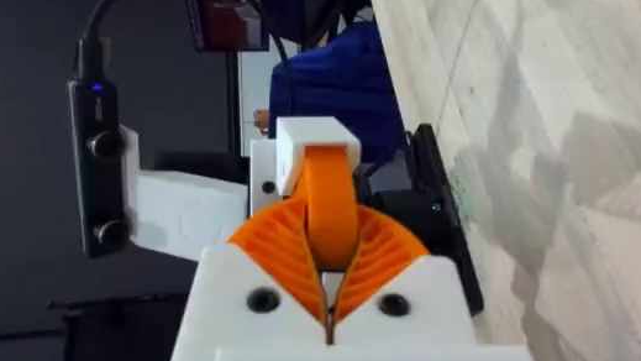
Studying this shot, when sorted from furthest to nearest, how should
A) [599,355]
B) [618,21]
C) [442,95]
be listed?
[442,95] > [599,355] > [618,21]

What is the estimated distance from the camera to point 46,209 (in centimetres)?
150.7

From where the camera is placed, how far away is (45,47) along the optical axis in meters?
1.73

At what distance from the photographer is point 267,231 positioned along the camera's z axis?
0.544 ft

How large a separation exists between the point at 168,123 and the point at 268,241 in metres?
1.80

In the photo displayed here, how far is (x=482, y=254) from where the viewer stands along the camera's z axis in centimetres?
38.5

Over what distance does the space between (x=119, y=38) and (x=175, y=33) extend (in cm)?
23.7

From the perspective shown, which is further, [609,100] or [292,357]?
[609,100]

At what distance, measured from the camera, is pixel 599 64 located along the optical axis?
0.815 ft

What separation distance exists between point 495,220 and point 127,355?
1.29m

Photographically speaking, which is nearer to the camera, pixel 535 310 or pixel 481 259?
pixel 535 310

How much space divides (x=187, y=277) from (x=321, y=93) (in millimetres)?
758

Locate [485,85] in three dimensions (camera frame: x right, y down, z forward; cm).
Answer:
(13.5, -7.7, 36.8)

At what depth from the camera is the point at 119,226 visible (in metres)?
0.31

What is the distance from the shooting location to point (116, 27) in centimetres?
194.7

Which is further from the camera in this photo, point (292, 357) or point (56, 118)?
point (56, 118)

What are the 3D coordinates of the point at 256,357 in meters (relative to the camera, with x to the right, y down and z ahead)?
(-0.016, 0.043, 0.110)

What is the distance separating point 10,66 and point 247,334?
1.98m

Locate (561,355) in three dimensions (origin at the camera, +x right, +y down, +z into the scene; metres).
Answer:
(0.154, 0.112, 0.291)

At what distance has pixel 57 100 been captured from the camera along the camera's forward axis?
165.8 centimetres

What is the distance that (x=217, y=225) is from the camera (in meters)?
0.29

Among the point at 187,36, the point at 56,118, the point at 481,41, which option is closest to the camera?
the point at 481,41

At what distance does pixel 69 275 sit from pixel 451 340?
158.9 centimetres
